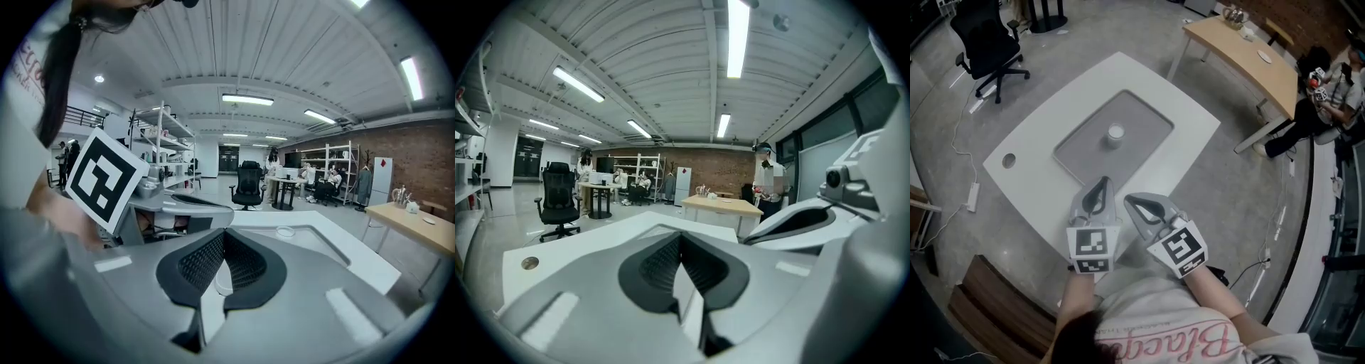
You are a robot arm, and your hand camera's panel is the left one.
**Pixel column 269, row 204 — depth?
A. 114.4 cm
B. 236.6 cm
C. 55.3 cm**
B

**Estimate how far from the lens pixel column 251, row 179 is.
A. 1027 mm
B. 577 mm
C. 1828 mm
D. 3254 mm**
C

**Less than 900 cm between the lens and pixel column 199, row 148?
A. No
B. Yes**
B

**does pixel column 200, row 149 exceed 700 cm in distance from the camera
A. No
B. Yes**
A

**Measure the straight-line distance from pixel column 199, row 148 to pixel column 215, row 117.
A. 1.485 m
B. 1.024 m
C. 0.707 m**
A

